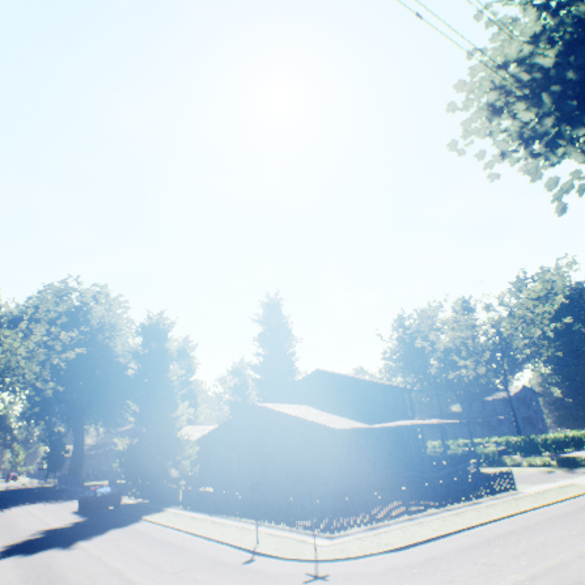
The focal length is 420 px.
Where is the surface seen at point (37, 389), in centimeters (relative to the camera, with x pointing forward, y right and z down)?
(5988, -3817, 1448)

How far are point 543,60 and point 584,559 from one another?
44.3 ft

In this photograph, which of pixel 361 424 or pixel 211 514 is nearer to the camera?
pixel 211 514

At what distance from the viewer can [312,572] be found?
504 inches

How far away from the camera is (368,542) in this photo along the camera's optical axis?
15728 millimetres

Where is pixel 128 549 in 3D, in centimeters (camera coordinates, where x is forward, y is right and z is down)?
(1734, -698, 1087)

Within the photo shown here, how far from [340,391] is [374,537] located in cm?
2263

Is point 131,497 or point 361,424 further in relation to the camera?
point 131,497

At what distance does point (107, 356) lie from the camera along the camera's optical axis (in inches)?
2360

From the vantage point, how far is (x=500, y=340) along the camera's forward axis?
196ft

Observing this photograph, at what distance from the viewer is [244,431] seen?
104 feet

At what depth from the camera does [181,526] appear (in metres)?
21.1

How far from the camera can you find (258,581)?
1222 cm

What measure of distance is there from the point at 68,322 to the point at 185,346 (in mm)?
17401

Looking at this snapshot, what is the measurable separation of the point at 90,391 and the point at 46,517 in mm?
32177

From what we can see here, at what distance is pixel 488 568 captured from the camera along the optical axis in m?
12.4

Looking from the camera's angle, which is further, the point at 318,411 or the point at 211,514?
the point at 318,411

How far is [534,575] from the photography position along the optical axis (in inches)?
459

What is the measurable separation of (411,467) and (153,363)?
78.9 feet

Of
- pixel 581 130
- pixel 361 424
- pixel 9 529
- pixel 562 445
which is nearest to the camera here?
pixel 581 130

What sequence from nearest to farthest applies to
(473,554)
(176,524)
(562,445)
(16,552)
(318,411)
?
(473,554), (16,552), (176,524), (318,411), (562,445)

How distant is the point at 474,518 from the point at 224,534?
35.8 ft

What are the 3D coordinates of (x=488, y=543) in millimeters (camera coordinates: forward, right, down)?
(15070, 6712, 8705)
